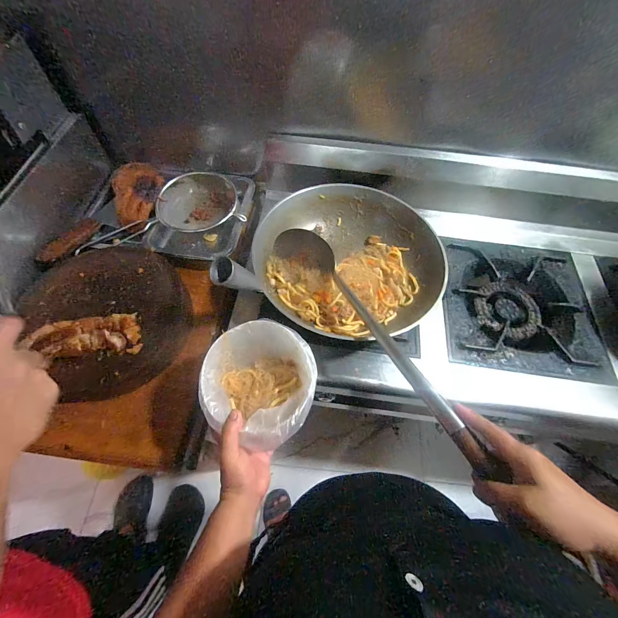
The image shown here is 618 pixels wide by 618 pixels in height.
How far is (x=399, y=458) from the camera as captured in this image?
49.14 inches

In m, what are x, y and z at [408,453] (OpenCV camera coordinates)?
(0.416, 0.603, 1.238)

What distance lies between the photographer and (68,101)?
24.50 inches

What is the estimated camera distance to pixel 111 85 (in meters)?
0.655

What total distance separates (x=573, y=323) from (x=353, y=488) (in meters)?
0.542

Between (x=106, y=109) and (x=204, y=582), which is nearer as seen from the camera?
(x=204, y=582)

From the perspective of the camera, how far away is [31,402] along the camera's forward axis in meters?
0.314

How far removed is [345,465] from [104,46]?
4.966 ft

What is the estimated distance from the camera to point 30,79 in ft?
1.853

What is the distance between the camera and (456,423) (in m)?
0.324

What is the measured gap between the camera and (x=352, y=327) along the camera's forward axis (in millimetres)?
496

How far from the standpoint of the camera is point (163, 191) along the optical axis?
66.9 centimetres

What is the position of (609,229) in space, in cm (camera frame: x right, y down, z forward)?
(63.7, -16.8, 62.8)

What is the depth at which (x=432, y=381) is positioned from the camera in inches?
41.91

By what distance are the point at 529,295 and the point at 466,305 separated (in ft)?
0.511

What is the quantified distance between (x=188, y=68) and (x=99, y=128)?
9.80 inches

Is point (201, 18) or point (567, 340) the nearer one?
point (567, 340)

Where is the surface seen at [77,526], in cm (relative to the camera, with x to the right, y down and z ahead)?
(-82.2, 77.2, 105.1)

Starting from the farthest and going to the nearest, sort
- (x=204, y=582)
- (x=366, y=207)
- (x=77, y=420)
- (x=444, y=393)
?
(x=444, y=393), (x=366, y=207), (x=77, y=420), (x=204, y=582)

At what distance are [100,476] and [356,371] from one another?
1.164 metres

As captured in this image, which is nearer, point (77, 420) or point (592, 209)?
point (77, 420)

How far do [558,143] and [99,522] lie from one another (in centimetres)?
183.3

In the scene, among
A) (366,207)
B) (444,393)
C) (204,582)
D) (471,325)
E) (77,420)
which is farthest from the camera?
(444,393)
